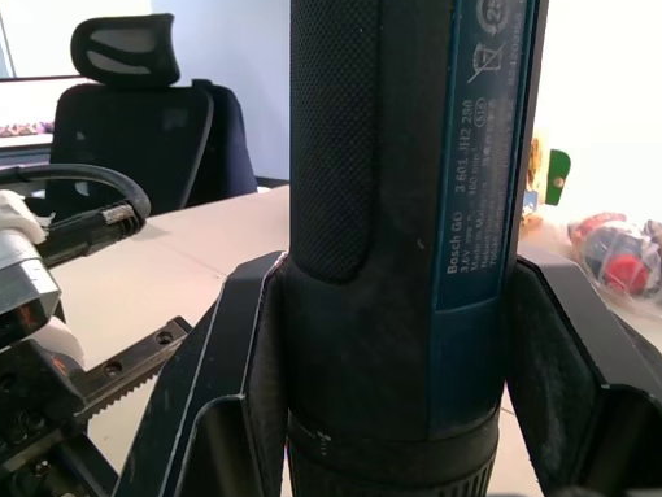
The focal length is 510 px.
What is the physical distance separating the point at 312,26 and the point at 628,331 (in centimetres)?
5.8

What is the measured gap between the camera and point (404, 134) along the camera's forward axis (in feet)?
0.214

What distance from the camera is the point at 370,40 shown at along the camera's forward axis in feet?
0.207

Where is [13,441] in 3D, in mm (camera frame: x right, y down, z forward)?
(-82, 50, 132)

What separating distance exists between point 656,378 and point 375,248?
0.038m

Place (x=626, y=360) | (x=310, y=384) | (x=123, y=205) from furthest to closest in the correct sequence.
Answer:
(x=123, y=205), (x=310, y=384), (x=626, y=360)

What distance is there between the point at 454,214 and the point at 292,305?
0.097 ft

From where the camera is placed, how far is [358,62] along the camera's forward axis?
64 mm

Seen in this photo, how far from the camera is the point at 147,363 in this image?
170 millimetres

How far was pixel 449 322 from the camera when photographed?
7.3 cm

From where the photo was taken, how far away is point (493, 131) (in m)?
0.068

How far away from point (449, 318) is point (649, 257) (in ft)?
1.476

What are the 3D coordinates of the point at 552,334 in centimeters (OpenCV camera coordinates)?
(3.0, 1.2, 6.7)

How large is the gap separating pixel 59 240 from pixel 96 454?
6.7cm

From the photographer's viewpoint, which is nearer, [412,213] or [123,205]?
[412,213]

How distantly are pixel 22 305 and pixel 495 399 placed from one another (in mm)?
90

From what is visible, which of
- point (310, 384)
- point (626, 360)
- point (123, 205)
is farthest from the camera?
point (123, 205)

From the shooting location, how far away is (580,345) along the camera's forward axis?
0.062m

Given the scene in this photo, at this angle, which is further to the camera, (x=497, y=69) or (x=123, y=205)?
(x=123, y=205)

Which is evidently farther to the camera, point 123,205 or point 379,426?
point 123,205

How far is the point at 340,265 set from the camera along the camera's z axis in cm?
7.3

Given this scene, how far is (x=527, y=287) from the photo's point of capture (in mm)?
76

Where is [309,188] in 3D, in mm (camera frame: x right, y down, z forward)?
(-3, -9, 75)
